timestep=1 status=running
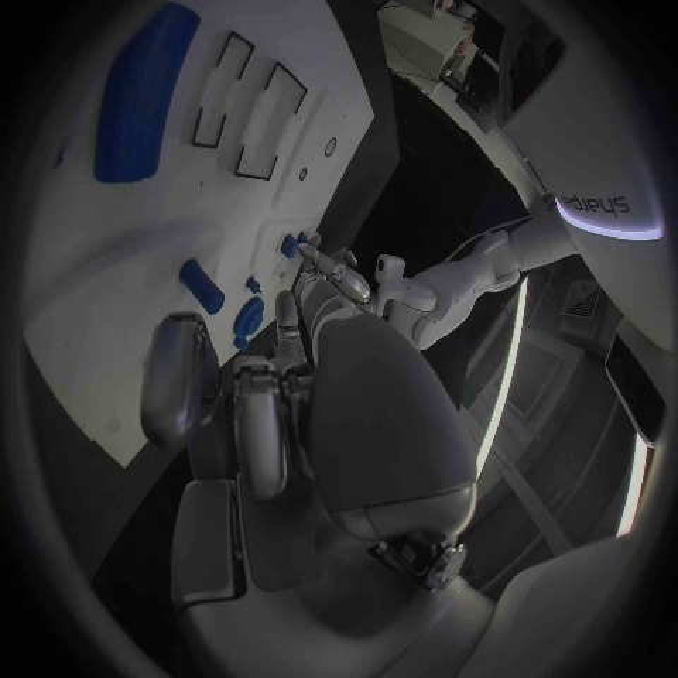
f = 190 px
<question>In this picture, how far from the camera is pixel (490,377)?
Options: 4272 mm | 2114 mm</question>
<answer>2114 mm</answer>
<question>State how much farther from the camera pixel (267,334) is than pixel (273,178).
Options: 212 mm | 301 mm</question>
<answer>301 mm</answer>
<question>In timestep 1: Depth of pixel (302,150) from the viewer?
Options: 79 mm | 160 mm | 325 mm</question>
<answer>160 mm</answer>
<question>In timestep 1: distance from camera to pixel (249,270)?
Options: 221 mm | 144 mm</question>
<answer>221 mm</answer>
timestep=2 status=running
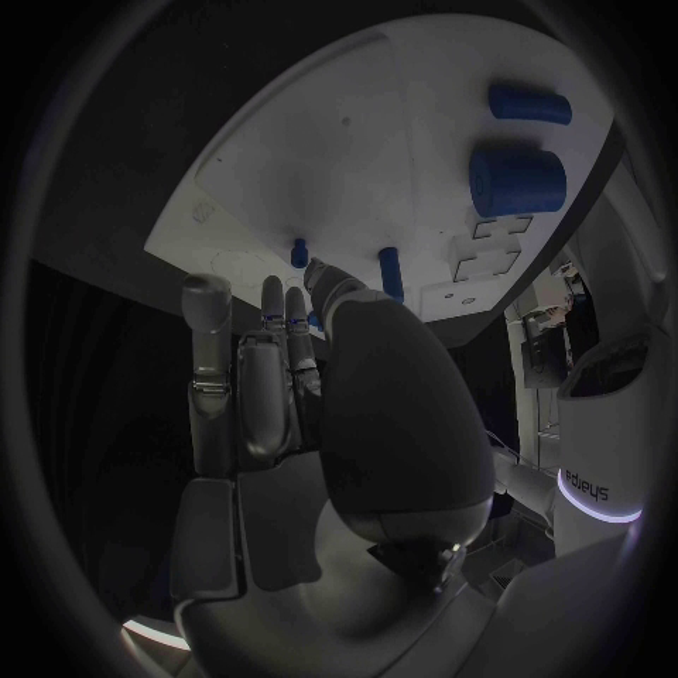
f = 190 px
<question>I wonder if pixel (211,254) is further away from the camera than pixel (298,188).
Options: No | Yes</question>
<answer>Yes</answer>
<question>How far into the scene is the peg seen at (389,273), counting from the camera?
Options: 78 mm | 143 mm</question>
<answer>143 mm</answer>
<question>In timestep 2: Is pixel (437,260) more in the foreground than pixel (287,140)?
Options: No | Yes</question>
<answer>No</answer>
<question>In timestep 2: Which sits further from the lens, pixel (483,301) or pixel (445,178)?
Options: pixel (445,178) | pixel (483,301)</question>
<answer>pixel (483,301)</answer>
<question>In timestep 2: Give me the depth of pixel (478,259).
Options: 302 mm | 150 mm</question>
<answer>150 mm</answer>
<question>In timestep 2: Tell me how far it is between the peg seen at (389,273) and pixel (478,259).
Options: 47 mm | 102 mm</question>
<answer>102 mm</answer>
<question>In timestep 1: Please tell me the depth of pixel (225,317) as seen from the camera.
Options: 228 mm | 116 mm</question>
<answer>228 mm</answer>
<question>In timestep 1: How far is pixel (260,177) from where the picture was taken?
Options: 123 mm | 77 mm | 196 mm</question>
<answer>123 mm</answer>
